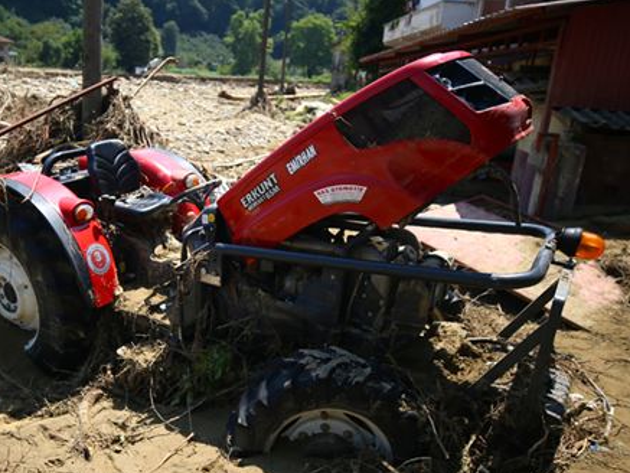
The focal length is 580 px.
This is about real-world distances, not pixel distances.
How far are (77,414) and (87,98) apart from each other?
4.91m

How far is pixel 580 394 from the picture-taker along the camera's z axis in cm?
351

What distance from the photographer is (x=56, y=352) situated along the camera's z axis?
128 inches

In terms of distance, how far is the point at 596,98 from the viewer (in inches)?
325

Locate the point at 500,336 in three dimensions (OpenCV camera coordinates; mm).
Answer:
(922, 521, 3248)

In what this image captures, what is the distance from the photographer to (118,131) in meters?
6.78

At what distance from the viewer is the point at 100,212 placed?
12.6 feet

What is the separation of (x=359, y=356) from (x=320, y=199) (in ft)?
2.39

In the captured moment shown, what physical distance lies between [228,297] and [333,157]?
98 centimetres

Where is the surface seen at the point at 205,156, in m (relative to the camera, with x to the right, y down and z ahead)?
(-2.09, -1.51, 10.81)

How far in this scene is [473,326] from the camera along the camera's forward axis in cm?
372

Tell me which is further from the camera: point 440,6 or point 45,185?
point 440,6

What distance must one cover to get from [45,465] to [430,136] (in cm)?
231

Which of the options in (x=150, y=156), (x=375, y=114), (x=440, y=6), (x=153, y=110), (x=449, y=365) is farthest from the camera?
(x=440, y=6)

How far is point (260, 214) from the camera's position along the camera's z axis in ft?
9.63

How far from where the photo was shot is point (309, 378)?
248 cm

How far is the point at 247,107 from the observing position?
20.0 meters

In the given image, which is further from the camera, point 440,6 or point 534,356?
point 440,6

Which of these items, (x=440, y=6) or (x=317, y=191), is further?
(x=440, y=6)

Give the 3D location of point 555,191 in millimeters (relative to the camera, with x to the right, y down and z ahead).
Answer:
(2707, -518, 7538)

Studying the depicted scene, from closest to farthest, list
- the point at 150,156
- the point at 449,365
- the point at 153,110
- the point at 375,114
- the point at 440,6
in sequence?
the point at 375,114 → the point at 449,365 → the point at 150,156 → the point at 153,110 → the point at 440,6

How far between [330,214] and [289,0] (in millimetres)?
39512

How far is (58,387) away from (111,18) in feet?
235
